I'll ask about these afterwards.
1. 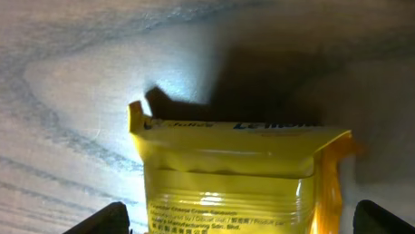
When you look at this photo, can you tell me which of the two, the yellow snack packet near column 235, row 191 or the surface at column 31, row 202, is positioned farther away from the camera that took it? The surface at column 31, row 202
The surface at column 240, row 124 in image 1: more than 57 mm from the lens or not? Yes
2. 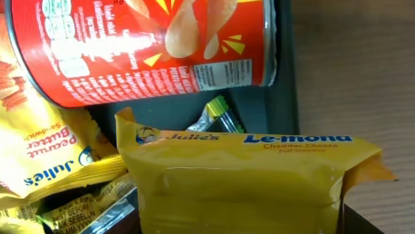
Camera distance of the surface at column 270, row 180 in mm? 67 mm
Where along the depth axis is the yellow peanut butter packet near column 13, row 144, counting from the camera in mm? 139 mm
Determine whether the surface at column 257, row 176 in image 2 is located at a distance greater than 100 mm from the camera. No
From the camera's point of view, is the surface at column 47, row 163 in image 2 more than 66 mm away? Yes
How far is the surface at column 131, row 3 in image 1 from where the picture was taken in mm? 105 mm
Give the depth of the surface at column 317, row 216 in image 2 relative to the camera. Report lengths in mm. 66 mm
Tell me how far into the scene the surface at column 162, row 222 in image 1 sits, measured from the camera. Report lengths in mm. 95 mm
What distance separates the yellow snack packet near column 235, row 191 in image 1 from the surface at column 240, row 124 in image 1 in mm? 24 mm
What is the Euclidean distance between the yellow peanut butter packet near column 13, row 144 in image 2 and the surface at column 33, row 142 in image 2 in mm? 8 mm
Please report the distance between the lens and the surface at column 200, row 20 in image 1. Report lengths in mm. 101 mm
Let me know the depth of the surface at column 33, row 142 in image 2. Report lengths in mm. 141 mm
